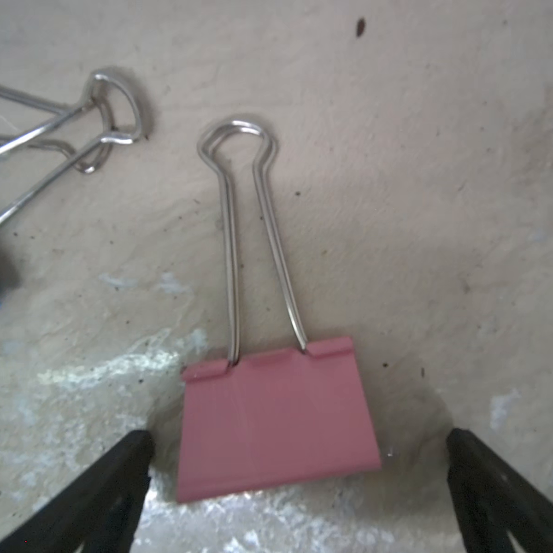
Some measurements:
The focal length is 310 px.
To line the gripper up with the pink binder clip near (x=273, y=420), it should move 0.8 centimeters left and 1.6 centimeters up.
